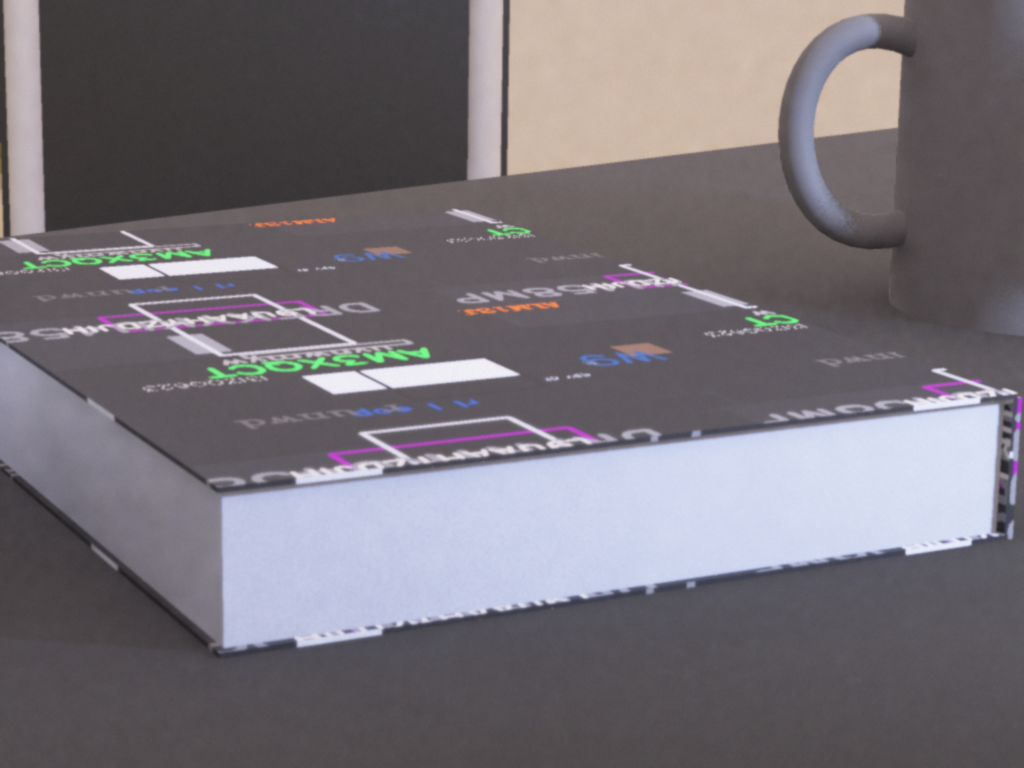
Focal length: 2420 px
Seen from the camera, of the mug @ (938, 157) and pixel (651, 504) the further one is the mug @ (938, 157).
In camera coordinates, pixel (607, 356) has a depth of 48.8 centimeters.
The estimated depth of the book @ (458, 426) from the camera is 43.0 centimeters.
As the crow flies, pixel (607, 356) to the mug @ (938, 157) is 20.8 centimeters.
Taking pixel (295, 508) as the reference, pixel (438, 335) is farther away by 10.7 centimeters.
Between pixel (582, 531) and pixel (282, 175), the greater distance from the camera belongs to pixel (282, 175).
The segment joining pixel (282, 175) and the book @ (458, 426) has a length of 161.1 centimeters.
